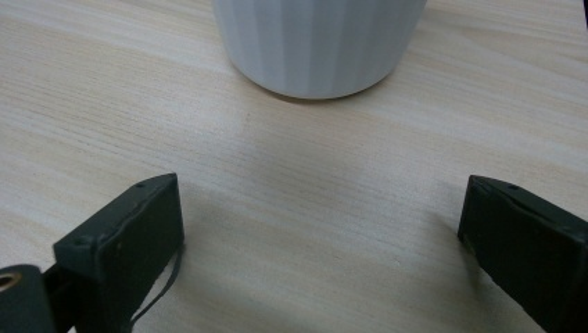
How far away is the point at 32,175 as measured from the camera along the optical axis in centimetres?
13.1

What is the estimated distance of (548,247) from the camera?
0.210ft

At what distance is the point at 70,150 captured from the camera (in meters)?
0.136

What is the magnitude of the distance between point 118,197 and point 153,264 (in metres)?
0.019

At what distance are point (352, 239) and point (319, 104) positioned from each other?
0.067 m

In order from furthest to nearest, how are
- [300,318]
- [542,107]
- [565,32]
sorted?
1. [565,32]
2. [542,107]
3. [300,318]

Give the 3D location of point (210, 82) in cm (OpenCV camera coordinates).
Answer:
(-4.3, -4.3, 15.5)

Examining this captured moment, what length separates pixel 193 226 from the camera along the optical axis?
120mm

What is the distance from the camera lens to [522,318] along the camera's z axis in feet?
0.337

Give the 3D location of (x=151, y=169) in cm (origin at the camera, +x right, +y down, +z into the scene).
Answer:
(-6.2, 0.2, 13.2)

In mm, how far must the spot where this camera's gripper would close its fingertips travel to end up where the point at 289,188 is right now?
19

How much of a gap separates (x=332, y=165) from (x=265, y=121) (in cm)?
3.8

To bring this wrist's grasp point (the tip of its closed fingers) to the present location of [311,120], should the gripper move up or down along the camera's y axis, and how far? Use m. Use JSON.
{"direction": "up", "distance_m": 0.029}

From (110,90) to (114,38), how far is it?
0.130 ft

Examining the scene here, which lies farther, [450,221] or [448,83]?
[448,83]

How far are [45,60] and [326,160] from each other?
0.531 ft

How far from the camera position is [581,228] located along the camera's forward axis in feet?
0.202

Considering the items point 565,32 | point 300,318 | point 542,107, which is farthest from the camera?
point 565,32

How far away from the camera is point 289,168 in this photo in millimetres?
132

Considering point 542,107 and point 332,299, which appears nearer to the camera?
point 332,299

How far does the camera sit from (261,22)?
0.110 metres

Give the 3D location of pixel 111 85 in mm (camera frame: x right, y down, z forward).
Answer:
(-94, -42, 154)

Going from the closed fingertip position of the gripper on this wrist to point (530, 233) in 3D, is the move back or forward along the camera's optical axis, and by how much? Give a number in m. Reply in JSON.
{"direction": "back", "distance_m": 0.044}

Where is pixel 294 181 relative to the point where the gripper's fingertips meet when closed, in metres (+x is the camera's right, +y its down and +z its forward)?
(-0.008, 0.000, 0.017)

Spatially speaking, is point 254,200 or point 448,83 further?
point 448,83

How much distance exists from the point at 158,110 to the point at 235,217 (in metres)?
0.068

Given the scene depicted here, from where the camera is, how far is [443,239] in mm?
118
